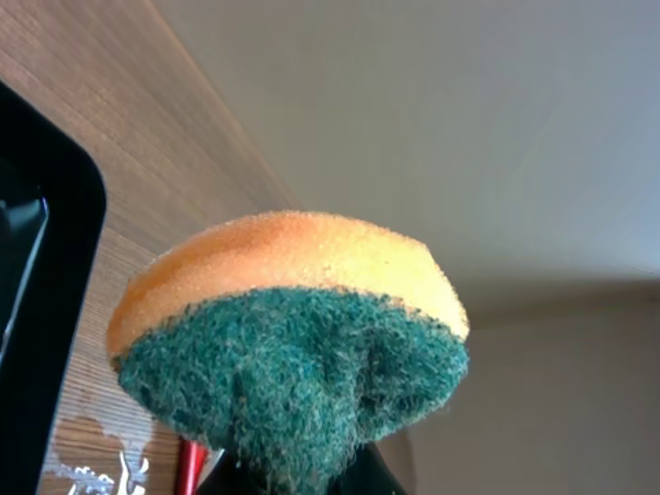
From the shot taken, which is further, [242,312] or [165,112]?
[165,112]

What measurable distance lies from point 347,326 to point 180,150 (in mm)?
370

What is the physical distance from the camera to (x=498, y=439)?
1102mm

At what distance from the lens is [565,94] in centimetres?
52.9

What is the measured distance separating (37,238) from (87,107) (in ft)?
0.364

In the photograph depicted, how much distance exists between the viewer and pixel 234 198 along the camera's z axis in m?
0.479

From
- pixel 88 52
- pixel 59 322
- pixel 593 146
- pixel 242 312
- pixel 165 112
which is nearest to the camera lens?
pixel 242 312

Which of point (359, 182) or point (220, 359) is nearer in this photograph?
point (220, 359)

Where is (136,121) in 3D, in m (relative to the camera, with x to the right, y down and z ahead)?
(-0.152, -0.099, 0.342)

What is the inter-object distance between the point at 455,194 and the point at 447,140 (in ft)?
0.417

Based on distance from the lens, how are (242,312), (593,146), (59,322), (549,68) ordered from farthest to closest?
(593,146)
(549,68)
(59,322)
(242,312)

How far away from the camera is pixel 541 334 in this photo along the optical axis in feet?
3.825

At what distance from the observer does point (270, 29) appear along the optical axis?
435 millimetres

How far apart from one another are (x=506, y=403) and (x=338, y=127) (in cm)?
89.4

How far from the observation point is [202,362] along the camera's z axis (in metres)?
0.067

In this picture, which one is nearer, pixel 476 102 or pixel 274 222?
pixel 274 222

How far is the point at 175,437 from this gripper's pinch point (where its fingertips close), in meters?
0.256

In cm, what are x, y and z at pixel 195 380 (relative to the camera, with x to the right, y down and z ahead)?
(-2.1, 2.1, 6.9)

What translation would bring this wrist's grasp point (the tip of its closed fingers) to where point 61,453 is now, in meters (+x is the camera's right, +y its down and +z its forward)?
(-0.133, 0.073, 0.127)

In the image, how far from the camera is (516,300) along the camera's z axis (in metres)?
1.073

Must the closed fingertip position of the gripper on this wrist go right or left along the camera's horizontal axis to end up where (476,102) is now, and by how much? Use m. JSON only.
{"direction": "right", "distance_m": 0.178}

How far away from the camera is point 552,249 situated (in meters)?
0.862

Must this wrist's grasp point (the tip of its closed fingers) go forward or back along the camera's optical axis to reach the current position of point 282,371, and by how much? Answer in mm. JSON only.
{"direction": "back", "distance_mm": 27}

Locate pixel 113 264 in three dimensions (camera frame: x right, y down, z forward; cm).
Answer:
(-14.3, 1.1, 28.6)

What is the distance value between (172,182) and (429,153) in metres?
0.363

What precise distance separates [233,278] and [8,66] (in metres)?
0.263

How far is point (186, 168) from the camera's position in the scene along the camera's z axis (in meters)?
0.396
